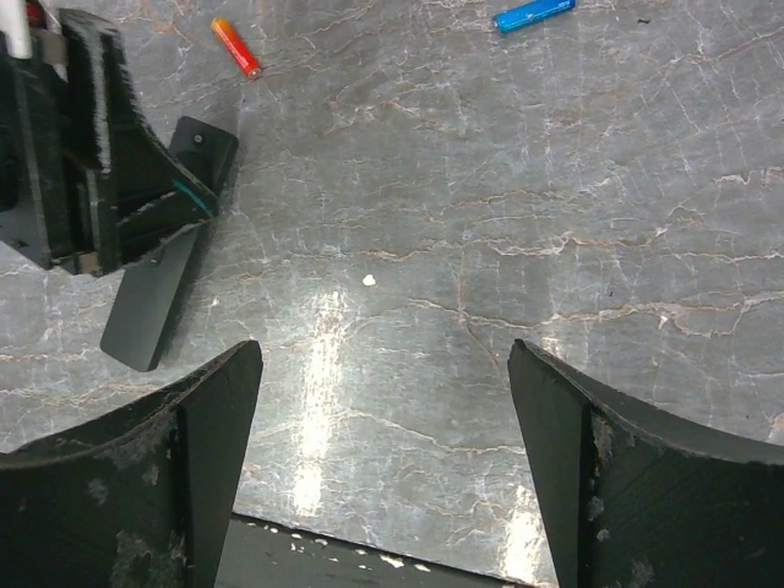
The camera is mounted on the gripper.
fingertips to the small red-orange cylindrical battery seen at x=224, y=31 = 9.8 inches
